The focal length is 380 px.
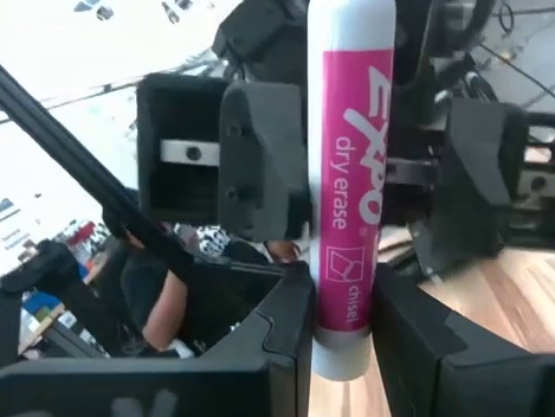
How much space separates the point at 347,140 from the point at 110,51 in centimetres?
428.6

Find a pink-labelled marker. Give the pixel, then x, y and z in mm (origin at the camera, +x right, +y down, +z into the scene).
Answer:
(348, 172), at (15, -8, 81)

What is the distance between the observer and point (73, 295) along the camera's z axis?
0.841m

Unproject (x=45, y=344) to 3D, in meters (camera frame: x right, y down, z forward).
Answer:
(-1.816, 1.066, 3.116)

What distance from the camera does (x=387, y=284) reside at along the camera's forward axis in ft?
0.289

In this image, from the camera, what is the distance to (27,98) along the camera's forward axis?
53.6cm

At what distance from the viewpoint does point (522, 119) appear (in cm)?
14.3

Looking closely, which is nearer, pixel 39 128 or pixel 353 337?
pixel 353 337

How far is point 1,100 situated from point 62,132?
7.6 centimetres

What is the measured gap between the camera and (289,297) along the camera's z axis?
0.268 feet

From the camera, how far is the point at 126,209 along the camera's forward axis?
581mm

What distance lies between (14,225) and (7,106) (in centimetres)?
450.8

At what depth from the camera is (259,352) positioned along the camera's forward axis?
0.060 metres

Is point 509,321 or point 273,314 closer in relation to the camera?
point 273,314

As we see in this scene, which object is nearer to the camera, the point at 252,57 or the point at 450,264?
the point at 252,57

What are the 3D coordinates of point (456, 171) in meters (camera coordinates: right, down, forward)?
(0.064, -0.013, 0.133)

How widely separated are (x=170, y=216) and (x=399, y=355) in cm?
12.2

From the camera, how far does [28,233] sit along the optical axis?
4.347 m
